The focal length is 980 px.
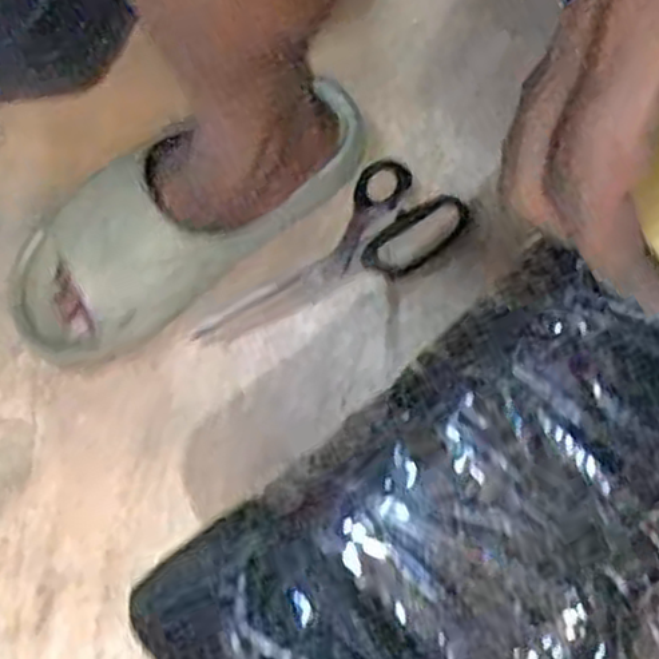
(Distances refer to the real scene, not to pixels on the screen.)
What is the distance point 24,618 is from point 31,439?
12.6 centimetres

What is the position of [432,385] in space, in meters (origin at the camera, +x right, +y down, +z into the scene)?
(0.047, 0.025, 0.453)

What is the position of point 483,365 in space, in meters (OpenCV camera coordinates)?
(0.070, 0.016, 0.445)

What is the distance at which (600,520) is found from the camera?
40.7 cm

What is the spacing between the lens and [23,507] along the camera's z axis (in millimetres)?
738

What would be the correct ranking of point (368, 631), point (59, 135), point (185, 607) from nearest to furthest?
point (368, 631)
point (185, 607)
point (59, 135)

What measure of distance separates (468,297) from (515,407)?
309 millimetres

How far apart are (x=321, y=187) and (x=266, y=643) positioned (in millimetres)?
397

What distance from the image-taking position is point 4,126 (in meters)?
0.785

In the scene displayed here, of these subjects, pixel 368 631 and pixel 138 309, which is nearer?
pixel 368 631

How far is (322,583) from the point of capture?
0.425m

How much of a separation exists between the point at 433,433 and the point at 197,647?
0.463 ft

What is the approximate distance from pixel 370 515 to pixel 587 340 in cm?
12.2

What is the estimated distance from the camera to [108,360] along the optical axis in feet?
2.452

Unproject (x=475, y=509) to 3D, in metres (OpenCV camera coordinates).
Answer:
(0.062, 0.076, 0.420)

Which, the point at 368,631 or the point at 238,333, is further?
the point at 238,333

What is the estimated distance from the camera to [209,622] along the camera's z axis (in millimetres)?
446

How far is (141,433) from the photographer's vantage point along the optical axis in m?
0.740

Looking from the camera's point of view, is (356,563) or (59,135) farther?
(59,135)

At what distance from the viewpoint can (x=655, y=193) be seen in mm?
270

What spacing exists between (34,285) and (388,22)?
335 millimetres

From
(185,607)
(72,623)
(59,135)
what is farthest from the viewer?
(59,135)

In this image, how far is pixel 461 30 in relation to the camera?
2.452 ft
